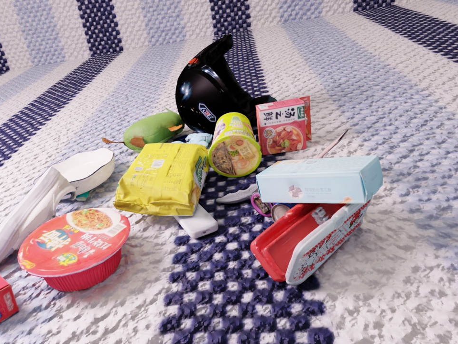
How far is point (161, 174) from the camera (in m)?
0.859
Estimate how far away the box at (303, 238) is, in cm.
65.2
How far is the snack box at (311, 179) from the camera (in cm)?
68.2
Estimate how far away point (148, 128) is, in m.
1.144
